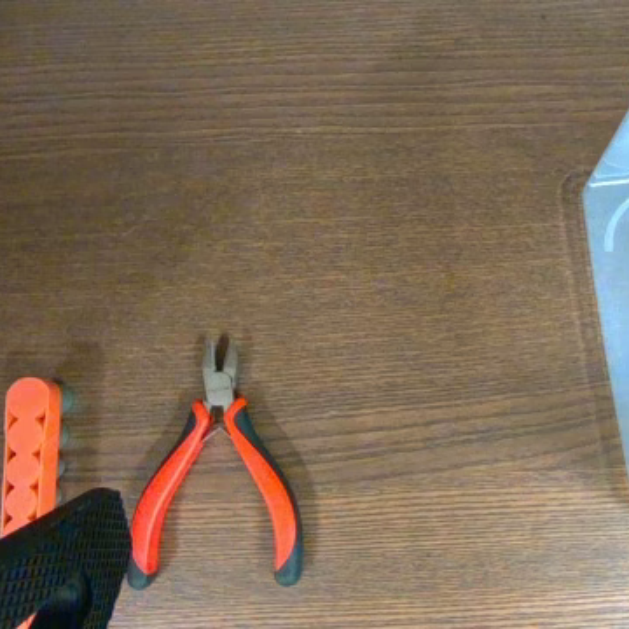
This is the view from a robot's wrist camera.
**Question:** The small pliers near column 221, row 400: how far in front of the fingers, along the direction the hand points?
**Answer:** The small pliers near column 221, row 400: 14.2cm.

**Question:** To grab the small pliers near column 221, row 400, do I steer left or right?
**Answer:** That's left.

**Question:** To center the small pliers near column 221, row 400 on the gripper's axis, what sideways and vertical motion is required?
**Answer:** The gripper should go 8.1cm to the left and 7.5cm down.

